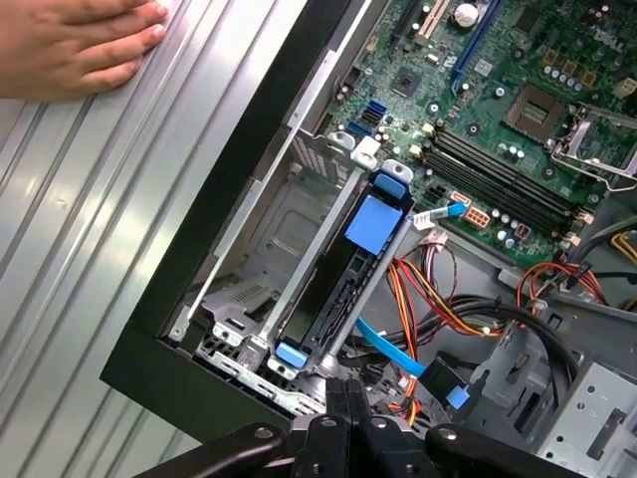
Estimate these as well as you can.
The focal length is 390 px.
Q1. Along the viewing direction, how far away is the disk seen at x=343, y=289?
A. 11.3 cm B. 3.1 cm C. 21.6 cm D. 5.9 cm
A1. C. 21.6 cm

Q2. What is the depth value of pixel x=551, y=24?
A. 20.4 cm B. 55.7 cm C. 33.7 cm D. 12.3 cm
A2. C. 33.7 cm

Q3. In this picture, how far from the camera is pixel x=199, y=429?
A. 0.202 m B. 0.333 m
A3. A. 0.202 m

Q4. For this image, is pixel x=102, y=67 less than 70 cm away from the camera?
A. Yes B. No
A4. A. Yes

